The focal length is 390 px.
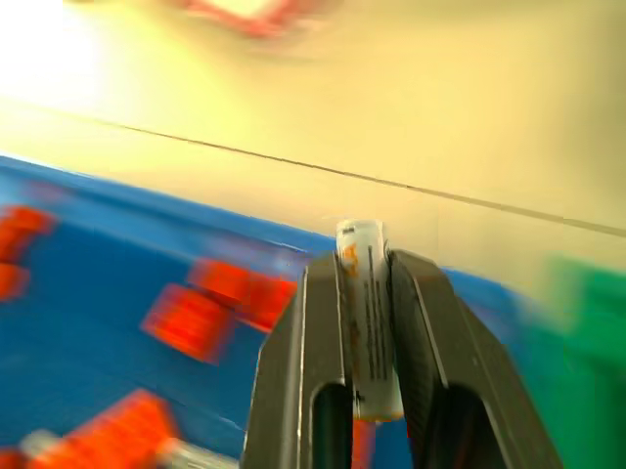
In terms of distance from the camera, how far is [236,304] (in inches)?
7.67

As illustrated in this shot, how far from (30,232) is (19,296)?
0.145 ft

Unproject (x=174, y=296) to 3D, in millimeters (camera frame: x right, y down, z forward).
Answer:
(-76, 35, 219)

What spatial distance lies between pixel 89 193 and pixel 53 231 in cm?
5.6

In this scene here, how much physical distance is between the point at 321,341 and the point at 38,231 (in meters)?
0.276

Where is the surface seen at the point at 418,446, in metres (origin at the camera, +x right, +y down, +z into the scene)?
(0.019, 0.037, 0.066)

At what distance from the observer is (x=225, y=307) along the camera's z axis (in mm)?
193

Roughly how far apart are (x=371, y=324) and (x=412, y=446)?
25 millimetres

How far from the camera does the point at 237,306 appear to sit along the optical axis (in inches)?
7.68

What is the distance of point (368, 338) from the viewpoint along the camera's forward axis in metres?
0.084

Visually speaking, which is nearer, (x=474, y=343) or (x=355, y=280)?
(x=474, y=343)

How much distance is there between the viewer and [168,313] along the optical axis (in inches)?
7.91

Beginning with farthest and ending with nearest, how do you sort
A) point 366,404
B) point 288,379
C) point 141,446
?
point 141,446 > point 366,404 > point 288,379

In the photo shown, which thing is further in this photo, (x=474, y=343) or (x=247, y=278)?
(x=247, y=278)

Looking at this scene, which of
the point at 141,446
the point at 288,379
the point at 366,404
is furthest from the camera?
the point at 141,446

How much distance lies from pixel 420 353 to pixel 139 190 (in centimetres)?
19.5

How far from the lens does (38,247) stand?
0.261 metres

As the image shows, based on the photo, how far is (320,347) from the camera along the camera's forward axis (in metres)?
0.062

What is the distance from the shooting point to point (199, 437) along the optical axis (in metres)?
0.183

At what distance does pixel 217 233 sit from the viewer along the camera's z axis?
8.01 inches

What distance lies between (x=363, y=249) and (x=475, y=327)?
0.032 meters

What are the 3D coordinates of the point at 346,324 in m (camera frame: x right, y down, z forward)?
(0.007, 0.016, 0.066)

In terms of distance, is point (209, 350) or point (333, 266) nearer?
point (333, 266)
